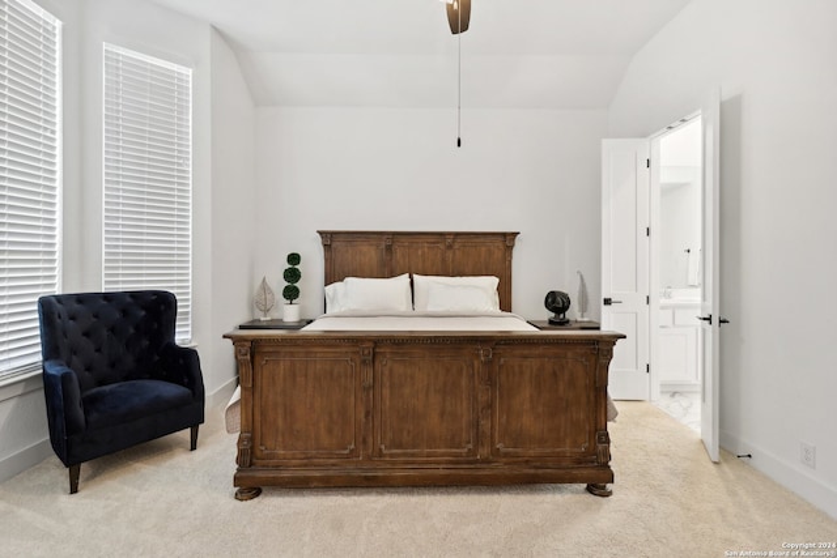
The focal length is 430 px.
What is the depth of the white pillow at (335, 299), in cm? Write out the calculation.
Opposite edges: (334, 282), (336, 312)
True size ≈ 30.3 cm
Apparent size = √((336 − 334)² + (312 − 282)²) = 30 px
Depth = focal length × true size ÷ apparent size = 430 × 30.3 ÷ 30 = 434.3 cm
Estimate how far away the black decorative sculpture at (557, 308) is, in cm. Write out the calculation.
Opposite edges: (557, 290), (557, 326)
True size ≈ 35.7 cm
Apparent size = 326 − 290 = 36 px
Depth = focal length × true size ÷ apparent size = 430 × 35.7 ÷ 36 = 426.4 cm
